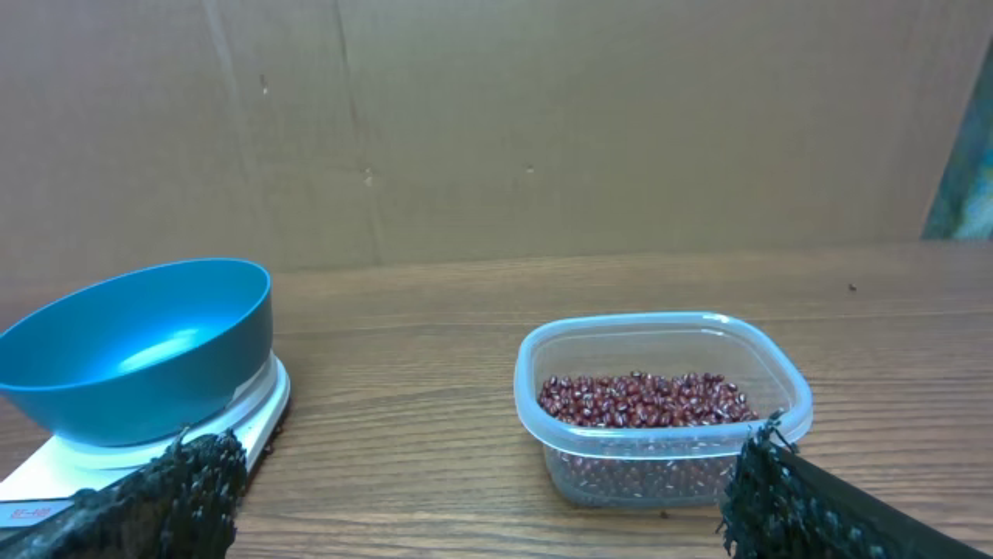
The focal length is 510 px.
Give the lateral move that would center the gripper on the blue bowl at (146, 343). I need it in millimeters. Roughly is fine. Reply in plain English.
Roughly 280 mm left.
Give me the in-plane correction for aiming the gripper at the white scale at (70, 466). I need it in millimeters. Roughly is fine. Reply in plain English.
You'd go 273 mm left and 174 mm down.
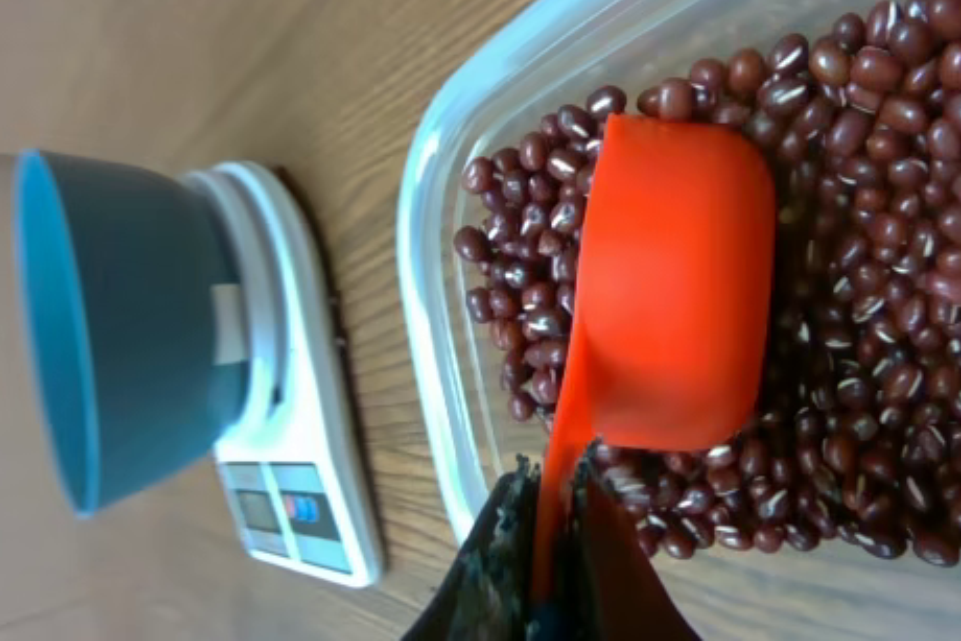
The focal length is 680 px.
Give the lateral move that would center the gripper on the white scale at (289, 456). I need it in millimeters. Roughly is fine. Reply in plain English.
Roughly 138 mm left.
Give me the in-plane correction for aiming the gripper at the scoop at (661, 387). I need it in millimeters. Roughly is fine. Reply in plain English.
You'd go 14 mm right and 13 mm up.
